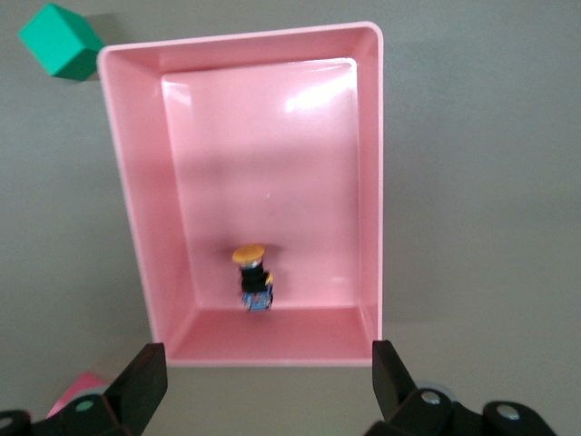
The point at (182,381) nearer to the lens than the point at (194,143)? (yes/no) no
